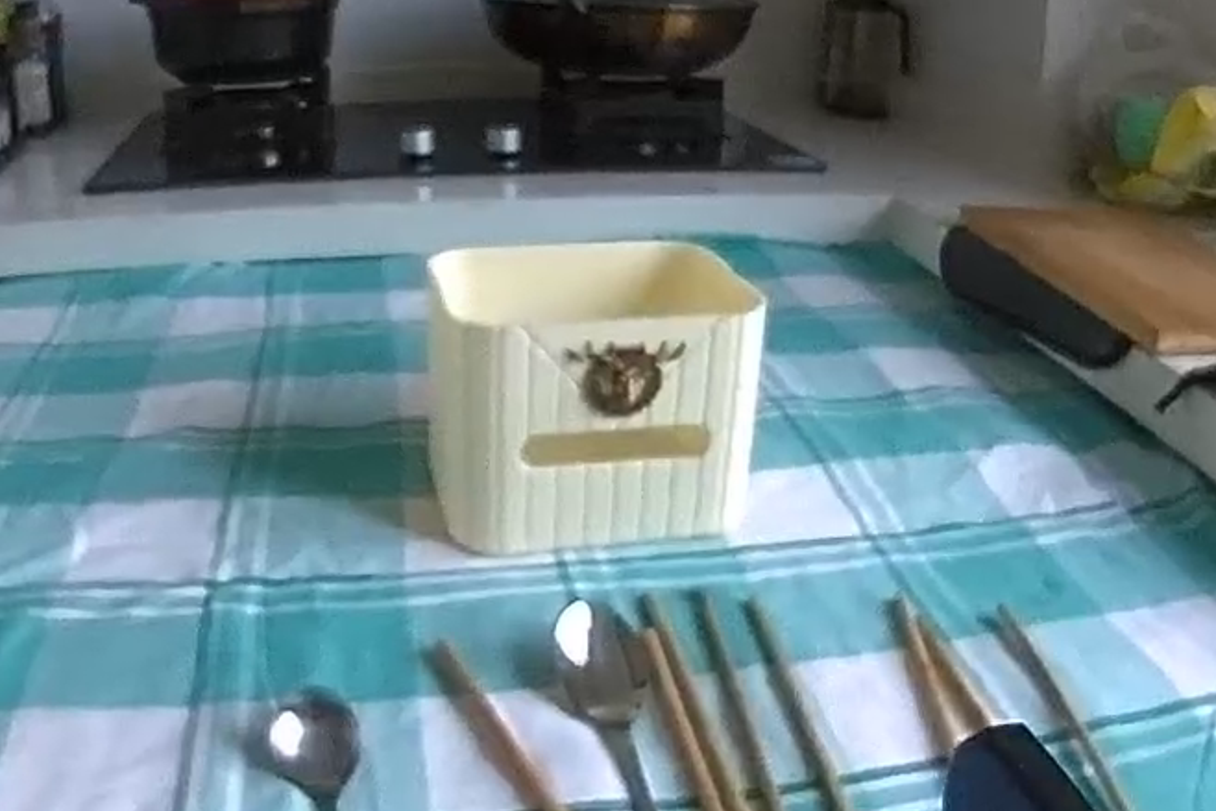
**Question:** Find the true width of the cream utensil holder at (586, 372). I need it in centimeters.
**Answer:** 16.3 cm

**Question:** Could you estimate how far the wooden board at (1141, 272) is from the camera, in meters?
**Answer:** 0.766 m

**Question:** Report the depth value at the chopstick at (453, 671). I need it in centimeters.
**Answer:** 48.5 cm

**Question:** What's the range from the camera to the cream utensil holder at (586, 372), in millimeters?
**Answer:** 540 mm

